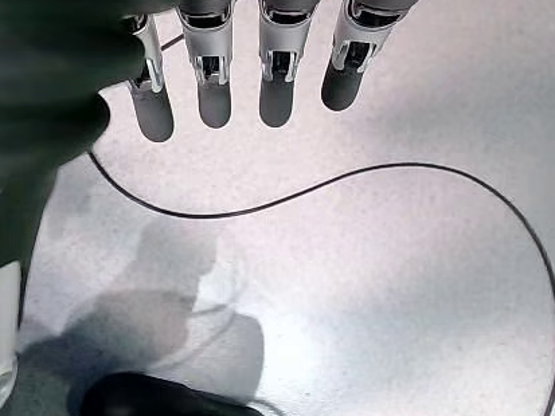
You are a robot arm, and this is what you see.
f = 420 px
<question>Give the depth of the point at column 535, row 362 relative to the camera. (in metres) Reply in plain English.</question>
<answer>Relative to the camera, the point at column 535, row 362 sits at a depth of 0.506 meters.</answer>
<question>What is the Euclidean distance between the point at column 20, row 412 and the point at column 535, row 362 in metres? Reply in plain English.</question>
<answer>In the real scene, the point at column 20, row 412 and the point at column 535, row 362 are separated by 0.559 meters, point to point.</answer>
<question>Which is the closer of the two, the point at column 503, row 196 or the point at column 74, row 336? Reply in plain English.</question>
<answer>Between the point at column 503, row 196 and the point at column 74, row 336, the lens is nearest to the point at column 74, row 336.</answer>
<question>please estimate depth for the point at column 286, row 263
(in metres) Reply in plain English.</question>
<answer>Looking through the camera, the point at column 286, row 263 is about 0.491 meters away.</answer>
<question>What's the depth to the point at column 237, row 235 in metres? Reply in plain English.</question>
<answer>Seen from the camera, the point at column 237, row 235 lies at a depth of 0.491 meters.</answer>
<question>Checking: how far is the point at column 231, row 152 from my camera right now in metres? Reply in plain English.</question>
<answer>The picture puts the point at column 231, row 152 at a depth of 0.509 meters.</answer>
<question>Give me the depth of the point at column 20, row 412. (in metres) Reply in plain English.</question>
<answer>Relative to the camera, the point at column 20, row 412 sits at a depth of 0.408 meters.</answer>
